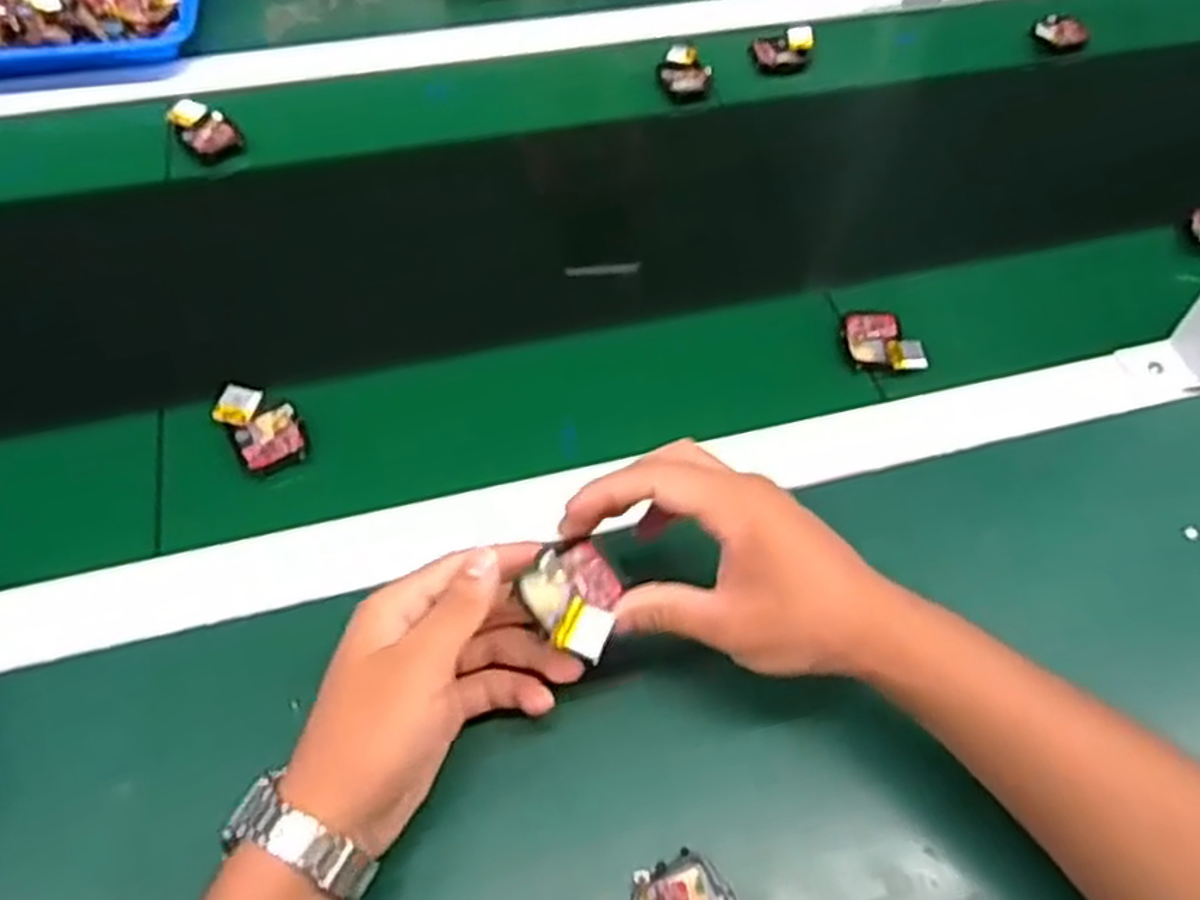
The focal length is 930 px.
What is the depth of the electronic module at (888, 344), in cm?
58.3
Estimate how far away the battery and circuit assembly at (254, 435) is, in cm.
51.7
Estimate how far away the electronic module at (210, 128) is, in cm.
66.7
